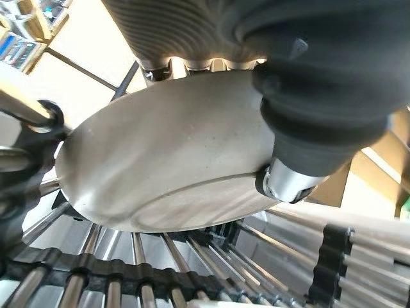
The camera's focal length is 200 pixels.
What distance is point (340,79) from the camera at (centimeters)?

4.7 centimeters

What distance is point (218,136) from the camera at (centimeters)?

9.2 centimeters

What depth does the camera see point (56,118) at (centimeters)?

10.2 centimeters

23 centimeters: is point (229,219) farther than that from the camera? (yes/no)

no

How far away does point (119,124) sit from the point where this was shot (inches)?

3.7 inches

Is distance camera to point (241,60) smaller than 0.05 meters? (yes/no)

no

